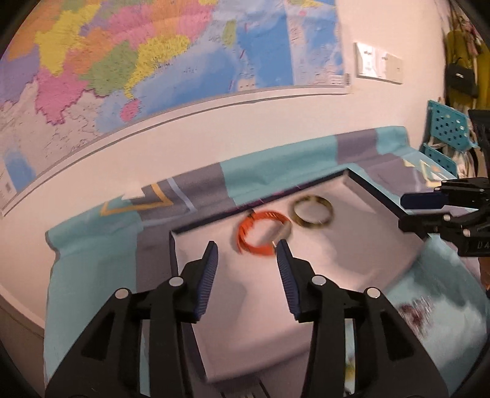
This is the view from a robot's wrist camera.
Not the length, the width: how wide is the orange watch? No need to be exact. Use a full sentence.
The orange watch is roughly 6 cm across.
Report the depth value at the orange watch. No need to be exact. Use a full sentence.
Looking through the camera, the orange watch is about 21 cm away.
